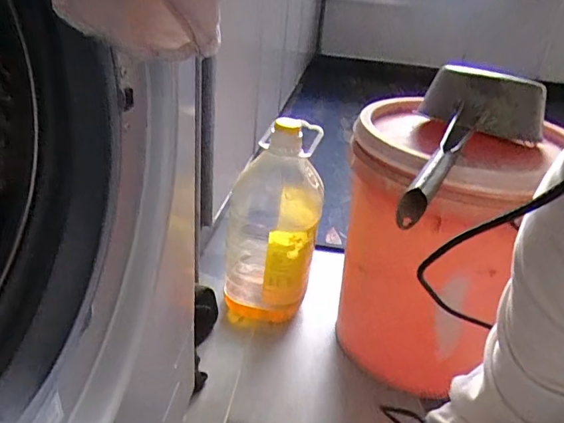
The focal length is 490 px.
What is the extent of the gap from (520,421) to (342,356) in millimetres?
478

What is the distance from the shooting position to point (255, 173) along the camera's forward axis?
77.0 cm

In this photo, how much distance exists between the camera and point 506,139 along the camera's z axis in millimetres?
614

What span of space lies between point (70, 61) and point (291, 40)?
2027 mm

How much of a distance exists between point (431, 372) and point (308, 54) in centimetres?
214.0

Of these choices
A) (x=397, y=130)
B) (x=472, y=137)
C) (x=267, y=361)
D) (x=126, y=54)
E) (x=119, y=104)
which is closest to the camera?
(x=126, y=54)

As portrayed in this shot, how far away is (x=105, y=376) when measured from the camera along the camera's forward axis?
1.228 feet

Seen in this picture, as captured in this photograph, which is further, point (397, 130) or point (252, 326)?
point (252, 326)

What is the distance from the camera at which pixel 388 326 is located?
73.6 cm

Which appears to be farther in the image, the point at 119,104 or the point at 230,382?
the point at 230,382

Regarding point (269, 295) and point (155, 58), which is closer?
point (155, 58)

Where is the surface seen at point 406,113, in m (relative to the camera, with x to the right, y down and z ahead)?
(0.181, -0.142, 0.705)

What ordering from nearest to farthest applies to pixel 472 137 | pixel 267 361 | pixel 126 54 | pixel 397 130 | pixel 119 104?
pixel 126 54, pixel 119 104, pixel 472 137, pixel 397 130, pixel 267 361

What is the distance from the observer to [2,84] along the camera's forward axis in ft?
1.32

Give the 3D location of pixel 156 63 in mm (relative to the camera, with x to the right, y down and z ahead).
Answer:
(-87, -103, 339)

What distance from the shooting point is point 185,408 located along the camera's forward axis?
643 mm

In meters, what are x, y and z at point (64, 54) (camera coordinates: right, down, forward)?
(-0.141, -0.101, 0.313)

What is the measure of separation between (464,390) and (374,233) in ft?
1.06

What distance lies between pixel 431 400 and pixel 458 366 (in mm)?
67

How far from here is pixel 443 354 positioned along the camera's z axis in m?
0.70

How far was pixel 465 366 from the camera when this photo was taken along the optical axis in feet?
2.28

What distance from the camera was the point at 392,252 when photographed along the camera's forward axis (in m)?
0.69

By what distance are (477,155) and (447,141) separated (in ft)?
0.18
